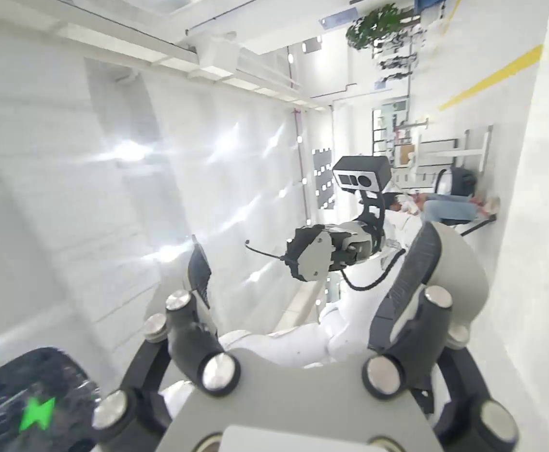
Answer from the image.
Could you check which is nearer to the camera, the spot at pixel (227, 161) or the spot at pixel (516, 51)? spot at pixel (516, 51)
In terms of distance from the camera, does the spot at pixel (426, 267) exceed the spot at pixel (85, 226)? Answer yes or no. No.
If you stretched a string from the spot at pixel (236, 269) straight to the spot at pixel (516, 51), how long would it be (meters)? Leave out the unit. 5.11
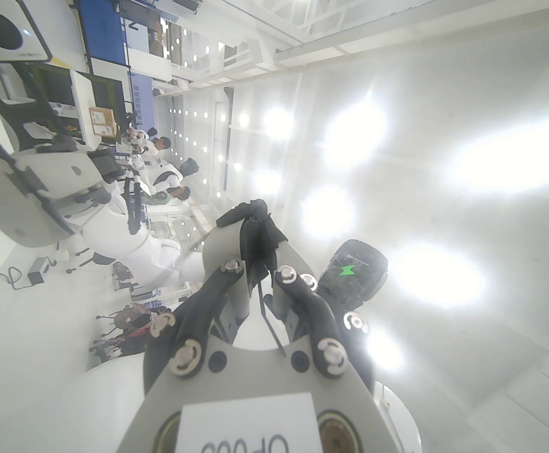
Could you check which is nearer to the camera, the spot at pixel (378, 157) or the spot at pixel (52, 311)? spot at pixel (52, 311)
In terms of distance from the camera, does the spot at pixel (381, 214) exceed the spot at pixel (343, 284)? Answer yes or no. Yes.
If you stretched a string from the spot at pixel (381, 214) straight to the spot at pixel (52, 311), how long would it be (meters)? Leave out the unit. 4.88
